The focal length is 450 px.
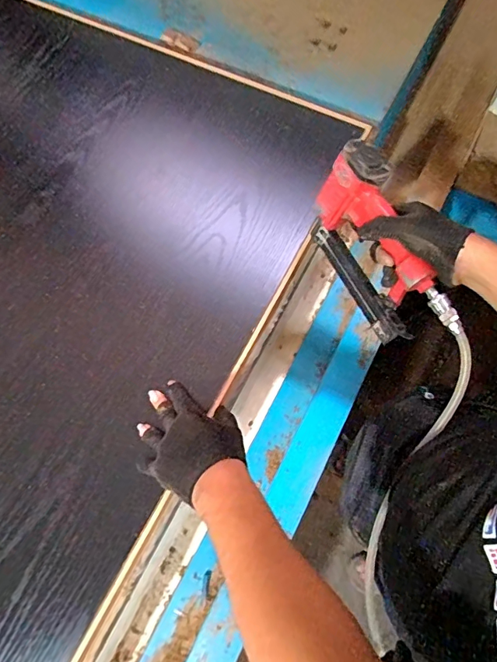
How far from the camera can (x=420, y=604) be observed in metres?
0.380

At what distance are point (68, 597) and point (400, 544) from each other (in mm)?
424

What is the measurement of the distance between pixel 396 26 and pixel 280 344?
0.774m

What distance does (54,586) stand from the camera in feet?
2.014

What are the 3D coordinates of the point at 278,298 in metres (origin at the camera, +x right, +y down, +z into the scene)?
(0.050, -0.050, 0.683)

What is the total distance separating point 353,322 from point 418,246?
32.6 centimetres

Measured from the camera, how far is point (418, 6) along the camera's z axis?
0.911 metres

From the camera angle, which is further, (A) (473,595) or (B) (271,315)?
(B) (271,315)

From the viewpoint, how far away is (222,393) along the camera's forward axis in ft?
2.179

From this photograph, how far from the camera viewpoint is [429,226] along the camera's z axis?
47.8 centimetres

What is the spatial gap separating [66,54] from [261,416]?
29.84 inches

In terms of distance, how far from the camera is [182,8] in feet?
3.205

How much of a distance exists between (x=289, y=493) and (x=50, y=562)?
330mm

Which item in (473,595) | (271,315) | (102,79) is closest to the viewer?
(473,595)

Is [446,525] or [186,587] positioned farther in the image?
[186,587]

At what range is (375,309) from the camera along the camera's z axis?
1.950 ft

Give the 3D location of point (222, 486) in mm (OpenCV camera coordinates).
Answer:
(-23, 159, 480)

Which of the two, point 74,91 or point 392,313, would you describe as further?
point 74,91

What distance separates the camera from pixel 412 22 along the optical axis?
0.943 m

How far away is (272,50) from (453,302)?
2.151 feet

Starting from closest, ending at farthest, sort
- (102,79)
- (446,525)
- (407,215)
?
(446,525), (407,215), (102,79)

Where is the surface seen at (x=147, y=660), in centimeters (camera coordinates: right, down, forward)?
(-14.3, 49.1, 72.4)

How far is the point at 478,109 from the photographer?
876mm
